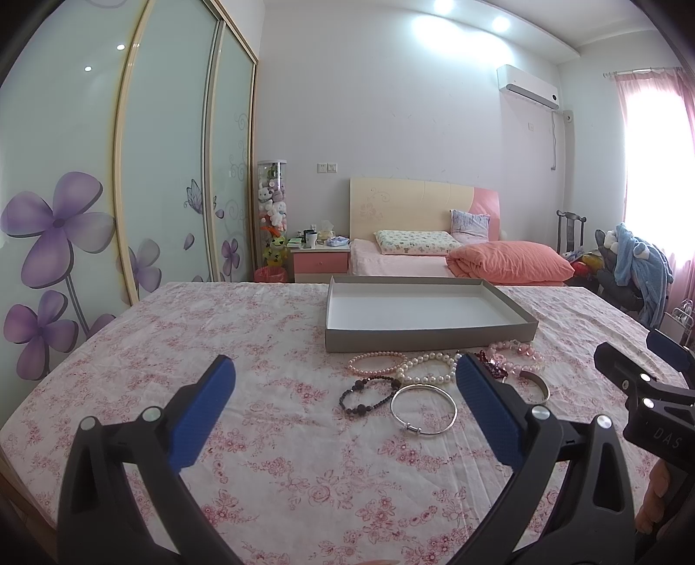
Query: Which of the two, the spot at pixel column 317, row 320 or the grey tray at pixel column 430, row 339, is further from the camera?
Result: The spot at pixel column 317, row 320.
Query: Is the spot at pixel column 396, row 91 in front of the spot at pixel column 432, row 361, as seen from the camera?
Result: no
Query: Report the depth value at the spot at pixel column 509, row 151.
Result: The spot at pixel column 509, row 151 sits about 216.1 centimetres away.
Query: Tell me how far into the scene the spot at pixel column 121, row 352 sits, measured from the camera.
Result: Estimated at 28.5 centimetres.
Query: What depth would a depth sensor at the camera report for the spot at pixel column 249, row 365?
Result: 30.2 centimetres.
